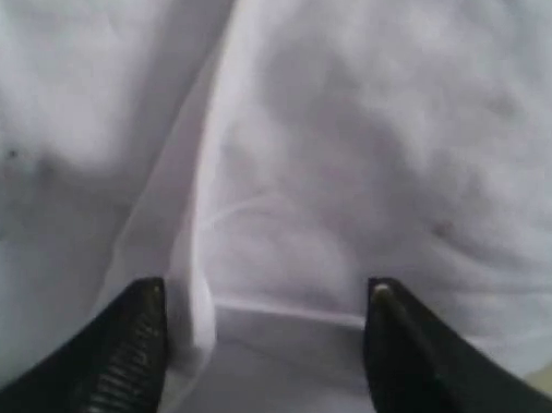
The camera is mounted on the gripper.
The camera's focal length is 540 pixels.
distance from camera to the spot at 80,253?
around 5.7 inches

Do you think the spot at 118,392 or the spot at 352,226 is closer to the camera?
the spot at 118,392

What is the true 3D distance from the spot at 80,253 to the spot at 118,392?
around 2.5 inches

does the spot at 288,284 exceed 4 inches in distance from the camera
Reply YES or NO.
YES

